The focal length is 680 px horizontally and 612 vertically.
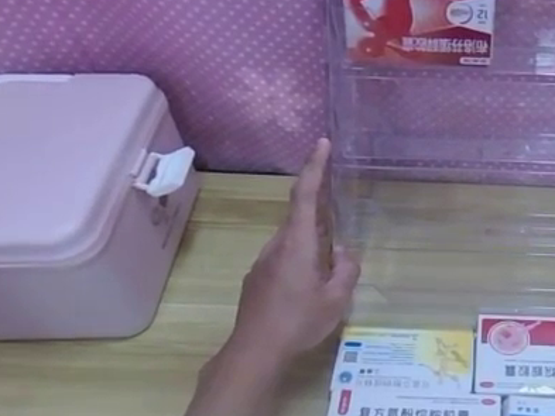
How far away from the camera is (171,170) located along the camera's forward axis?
0.619 meters

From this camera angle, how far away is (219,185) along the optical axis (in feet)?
2.434

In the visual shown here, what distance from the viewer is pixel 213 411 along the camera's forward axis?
46.5cm

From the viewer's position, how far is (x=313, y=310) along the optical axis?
0.489 metres

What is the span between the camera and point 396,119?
0.681 metres

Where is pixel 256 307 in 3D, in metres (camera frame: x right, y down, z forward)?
(-0.013, 0.076, 0.498)

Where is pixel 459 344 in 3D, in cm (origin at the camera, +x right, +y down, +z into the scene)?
(14.5, 12.6, 54.8)

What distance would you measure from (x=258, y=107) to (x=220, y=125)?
6.8 centimetres

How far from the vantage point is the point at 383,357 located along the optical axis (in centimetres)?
55.8

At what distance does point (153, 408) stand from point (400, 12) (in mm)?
396

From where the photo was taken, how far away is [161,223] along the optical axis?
0.667 m

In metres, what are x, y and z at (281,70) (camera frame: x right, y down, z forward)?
(0.004, -0.137, 0.637)

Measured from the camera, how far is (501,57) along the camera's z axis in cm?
60.4

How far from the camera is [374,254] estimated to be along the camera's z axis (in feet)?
2.156
